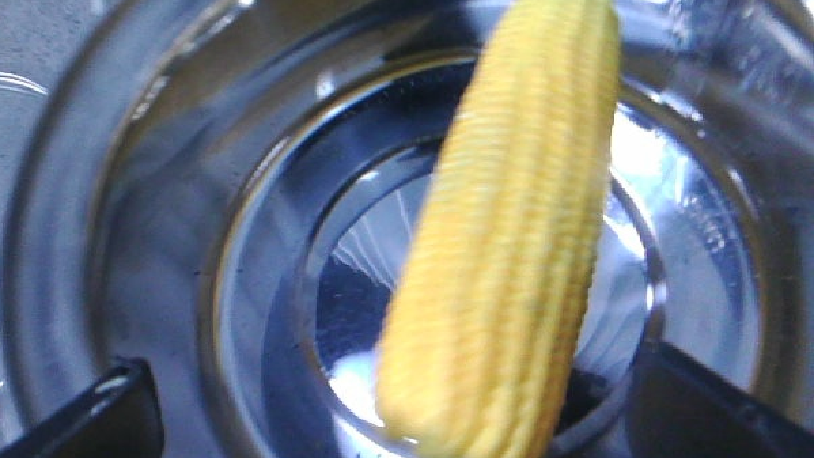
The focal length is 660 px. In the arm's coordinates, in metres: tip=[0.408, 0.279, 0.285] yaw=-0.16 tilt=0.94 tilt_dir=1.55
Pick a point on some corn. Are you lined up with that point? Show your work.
Corn: pixel (489, 302)
Going straight down, the gripper lands at: (422, 452)
Offset right in the picture ≈ 0.019 m
Offset up in the picture ≈ 0.031 m
Picture right, in the arm's axes = (cos(yaw), sin(yaw)) = (cos(-0.16), sin(-0.16)) = (0.987, -0.159)
Picture up, in the arm's axes = (-sin(yaw), cos(yaw)) = (0.159, 0.987)
Move = offset right × picture right + offset up × picture up = 0.019 × (0.987, -0.159) + 0.031 × (0.159, 0.987) = (0.024, 0.028) m
New position = tip + move = (0.408, 0.279) + (0.024, 0.028) = (0.432, 0.307) m
Distance to move = √(0.024² + 0.028²) = 0.037 m
Lined up (within 0.02 m)? 0.037 ≥ 0.02, so no
